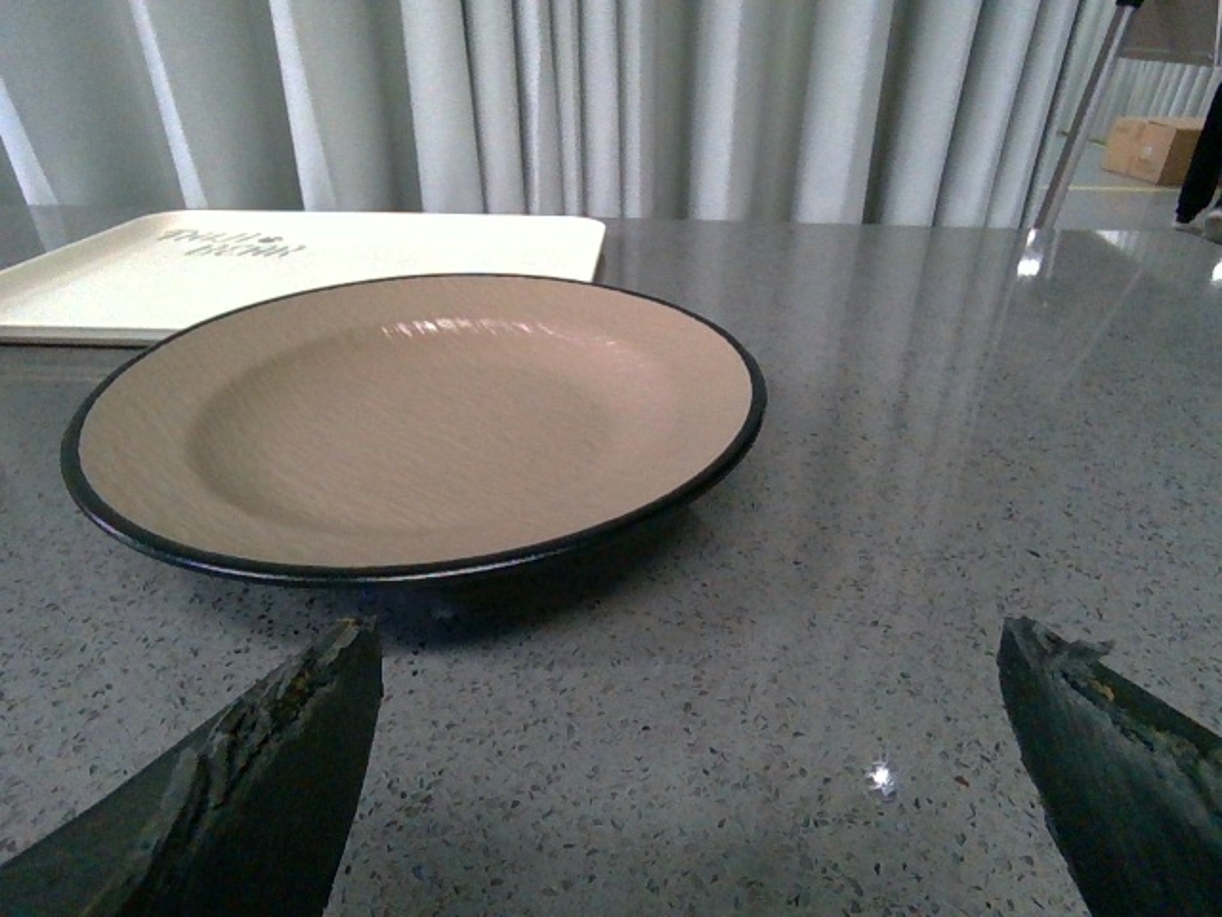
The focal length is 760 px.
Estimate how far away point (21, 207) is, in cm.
70.6
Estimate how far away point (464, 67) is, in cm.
63.2
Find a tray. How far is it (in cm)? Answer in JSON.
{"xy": [289, 258], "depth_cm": 55.4}
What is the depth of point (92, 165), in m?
0.713
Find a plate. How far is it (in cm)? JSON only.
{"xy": [422, 409], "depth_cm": 30.3}
